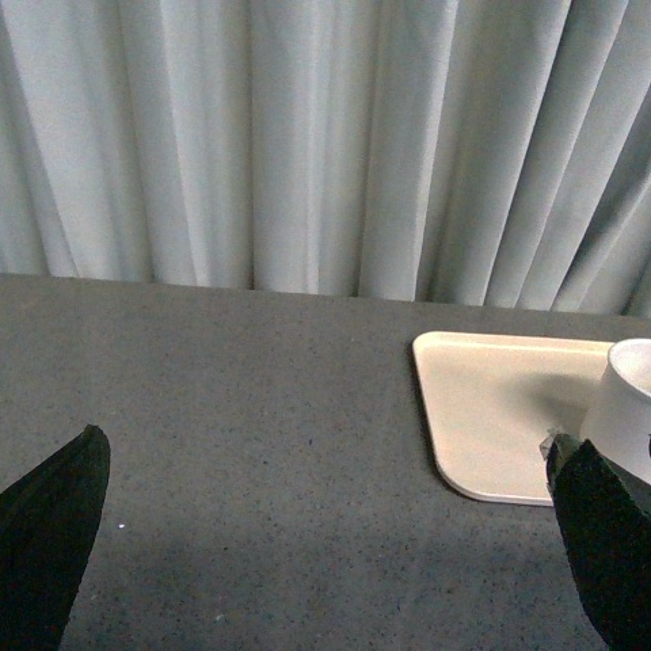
The camera is separated from the mug at (647, 419) by 352 millimetres.
Relative to my fingers, the mug at (647, 419) is on my right.
